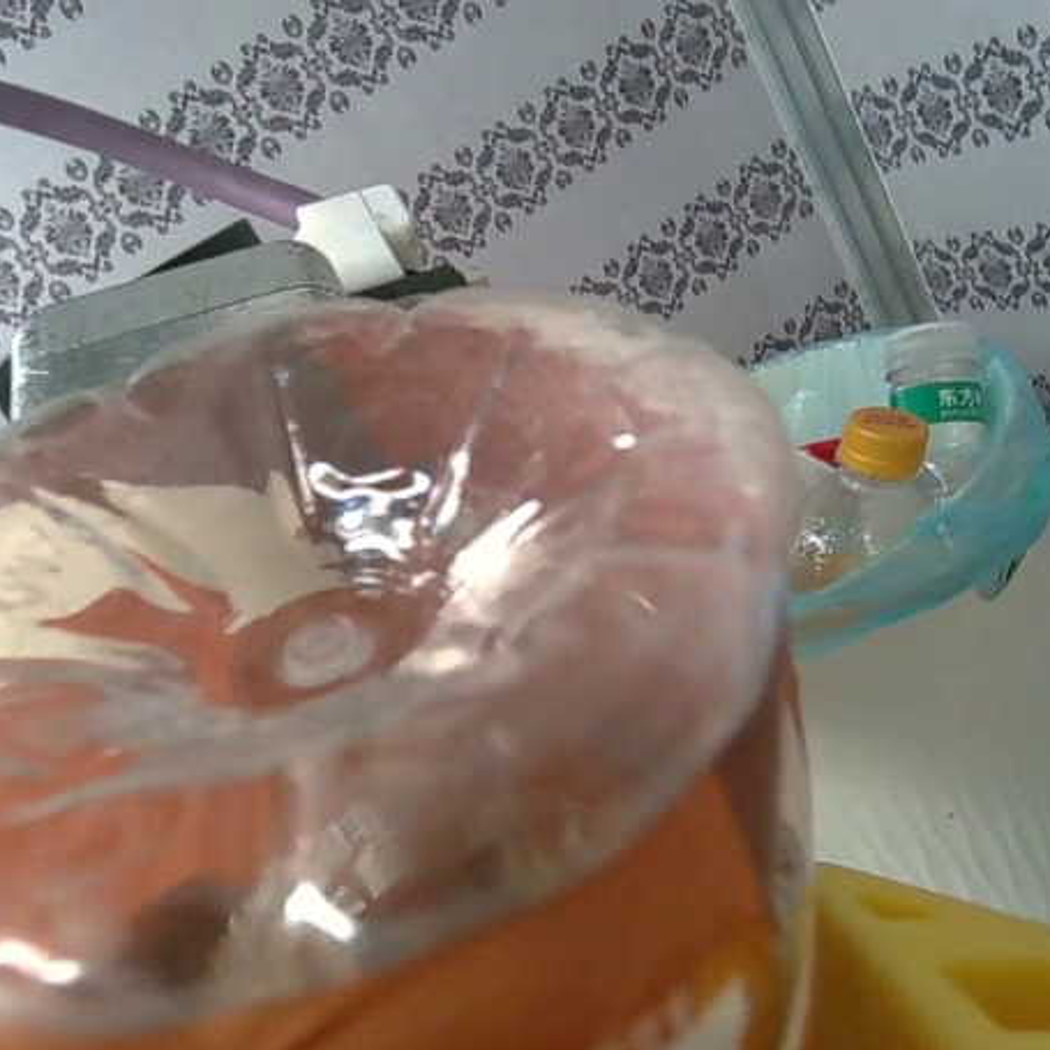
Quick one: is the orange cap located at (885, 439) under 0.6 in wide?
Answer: no
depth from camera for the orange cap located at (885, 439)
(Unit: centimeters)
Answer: Depth: 33.9 cm.
